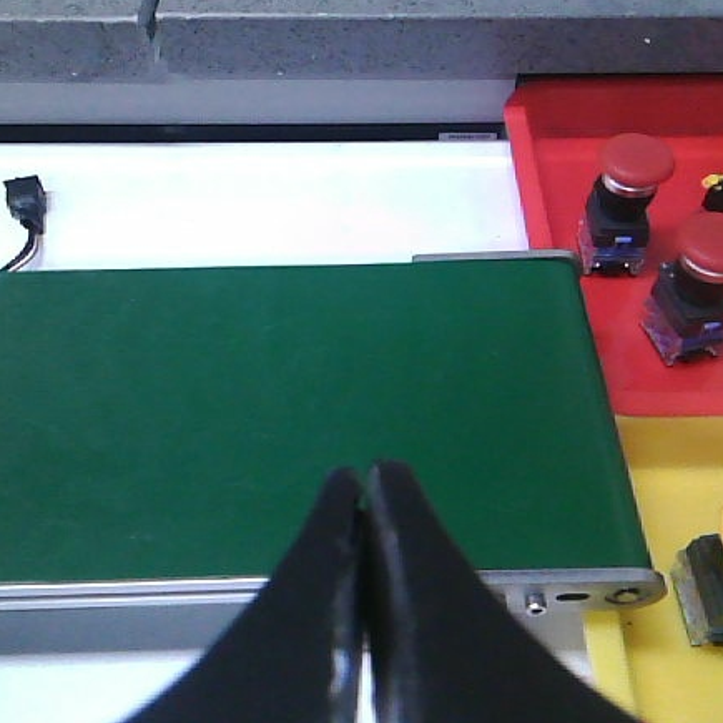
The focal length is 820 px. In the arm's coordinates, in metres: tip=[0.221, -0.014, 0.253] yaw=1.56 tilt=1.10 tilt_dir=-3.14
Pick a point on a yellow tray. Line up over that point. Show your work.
Yellow tray: at (690, 462)
Where the gripper would land: below the picture
Error right in the picture ~ 0.137 m
Error up in the picture ~ 0.148 m
Picture right, in the arm's axes = (cos(yaw), sin(yaw)) = (cos(1.56), sin(1.56)) = (0.011, 1.000)
Picture up, in the arm's axes = (-sin(yaw), cos(yaw)) = (-1.000, 0.011)
Move = error right * picture right + error up * picture up = 0.137 * (0.011, 1.000) + 0.148 * (-1.000, 0.011) = (-0.146, 0.139) m
New position = tip + move = (0.221, -0.014) + (-0.146, 0.139) = (0.075, 0.125) m
Distance to move = sqrt((-0.146)**2 + 0.139**2) = 0.202 m
Already lined up (within 0.02 m)? 0.202 >= 0.02, so no
